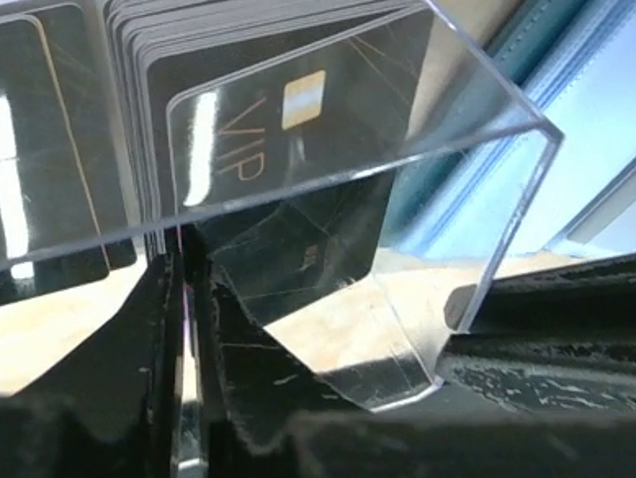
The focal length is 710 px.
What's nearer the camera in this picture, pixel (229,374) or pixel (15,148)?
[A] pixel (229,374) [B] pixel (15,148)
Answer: A
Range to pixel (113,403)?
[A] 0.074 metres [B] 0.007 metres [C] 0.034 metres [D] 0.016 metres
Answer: A
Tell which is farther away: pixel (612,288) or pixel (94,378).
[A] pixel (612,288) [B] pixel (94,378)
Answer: A
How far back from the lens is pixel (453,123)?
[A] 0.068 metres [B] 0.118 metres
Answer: B
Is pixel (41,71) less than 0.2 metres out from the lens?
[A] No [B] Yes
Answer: B
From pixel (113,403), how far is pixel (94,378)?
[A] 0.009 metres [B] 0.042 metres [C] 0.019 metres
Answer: A
